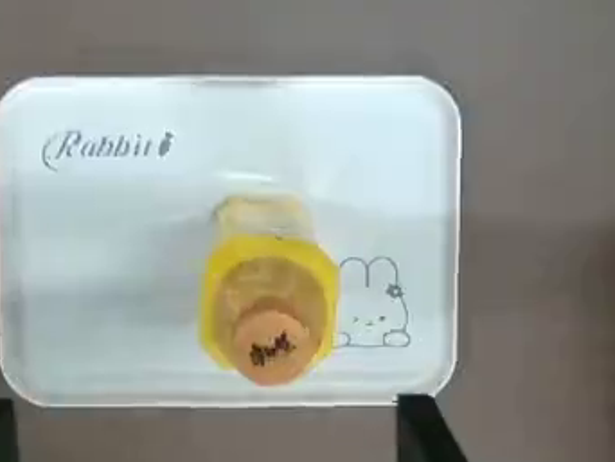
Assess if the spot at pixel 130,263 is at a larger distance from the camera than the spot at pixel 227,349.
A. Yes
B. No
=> A. Yes
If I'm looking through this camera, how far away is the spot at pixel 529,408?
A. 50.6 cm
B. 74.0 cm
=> A. 50.6 cm
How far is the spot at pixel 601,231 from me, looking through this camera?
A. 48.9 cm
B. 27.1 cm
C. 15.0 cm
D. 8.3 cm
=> A. 48.9 cm
